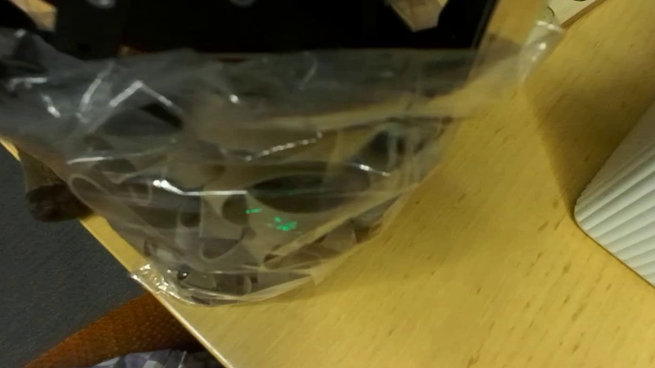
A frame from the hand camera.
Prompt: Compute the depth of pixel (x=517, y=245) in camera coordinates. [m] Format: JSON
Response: {"result_m": 0.239}

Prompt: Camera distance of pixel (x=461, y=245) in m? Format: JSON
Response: {"result_m": 0.239}

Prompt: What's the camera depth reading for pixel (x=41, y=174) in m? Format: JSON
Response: {"result_m": 0.232}

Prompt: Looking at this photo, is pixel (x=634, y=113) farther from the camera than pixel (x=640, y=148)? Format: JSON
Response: {"result": true}

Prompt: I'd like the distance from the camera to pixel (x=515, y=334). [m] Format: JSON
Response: {"result_m": 0.218}

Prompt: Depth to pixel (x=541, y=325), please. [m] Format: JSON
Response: {"result_m": 0.220}

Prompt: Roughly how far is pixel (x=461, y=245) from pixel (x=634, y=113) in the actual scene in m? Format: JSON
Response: {"result_m": 0.166}

